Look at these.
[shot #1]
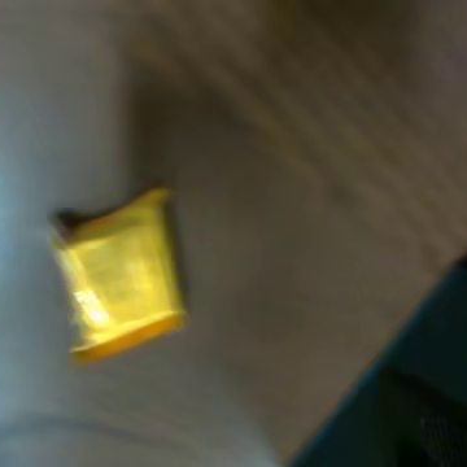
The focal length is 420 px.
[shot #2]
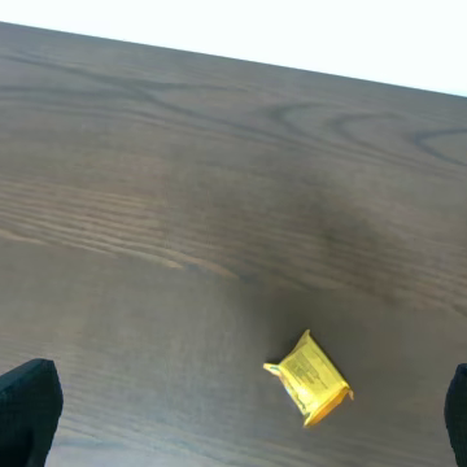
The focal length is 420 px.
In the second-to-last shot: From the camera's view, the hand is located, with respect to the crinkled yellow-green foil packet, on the right.
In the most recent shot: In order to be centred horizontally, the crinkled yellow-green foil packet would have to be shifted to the left.
